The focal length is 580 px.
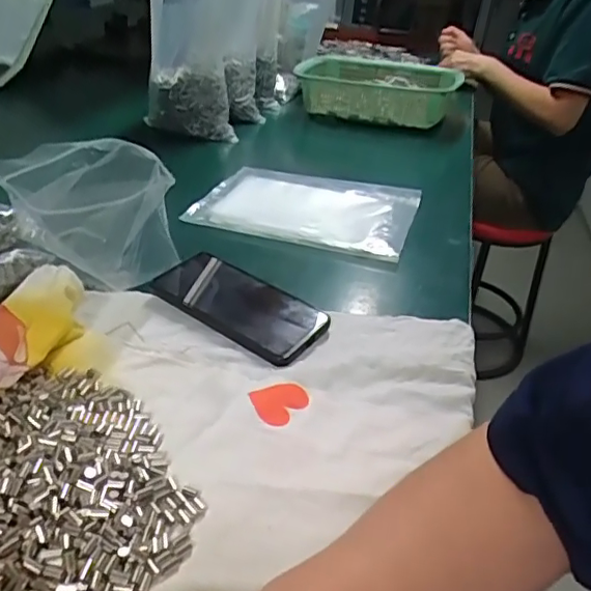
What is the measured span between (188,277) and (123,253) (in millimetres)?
91

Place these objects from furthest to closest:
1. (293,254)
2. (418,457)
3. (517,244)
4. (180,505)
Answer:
(517,244) → (293,254) → (418,457) → (180,505)

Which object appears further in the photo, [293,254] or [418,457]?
[293,254]

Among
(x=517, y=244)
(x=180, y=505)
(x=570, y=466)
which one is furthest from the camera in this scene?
(x=517, y=244)

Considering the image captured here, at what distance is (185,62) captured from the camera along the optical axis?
945 millimetres

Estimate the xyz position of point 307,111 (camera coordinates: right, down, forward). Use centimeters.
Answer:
(2.3, -35.0, 110.1)

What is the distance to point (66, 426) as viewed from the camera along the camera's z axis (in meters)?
0.397

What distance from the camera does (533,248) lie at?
1439 millimetres

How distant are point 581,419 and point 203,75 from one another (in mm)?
824

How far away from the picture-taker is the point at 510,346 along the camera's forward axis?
1.648 m

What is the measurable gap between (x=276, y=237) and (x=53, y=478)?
1.270 ft

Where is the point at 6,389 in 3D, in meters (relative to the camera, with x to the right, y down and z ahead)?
(-0.207, 0.067, 0.414)

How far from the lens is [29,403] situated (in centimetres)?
41.4

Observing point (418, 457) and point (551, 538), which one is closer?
point (551, 538)

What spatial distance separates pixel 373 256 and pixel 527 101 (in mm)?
739

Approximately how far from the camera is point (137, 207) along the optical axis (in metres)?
0.448

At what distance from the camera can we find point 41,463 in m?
0.358

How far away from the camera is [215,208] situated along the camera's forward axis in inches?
28.32

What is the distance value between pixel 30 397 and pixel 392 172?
31.75 inches

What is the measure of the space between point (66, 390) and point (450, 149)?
762 mm

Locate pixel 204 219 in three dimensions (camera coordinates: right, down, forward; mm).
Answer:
(-110, -93, 705)

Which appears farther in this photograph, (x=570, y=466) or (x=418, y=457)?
(x=418, y=457)

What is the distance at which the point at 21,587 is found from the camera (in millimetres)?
298
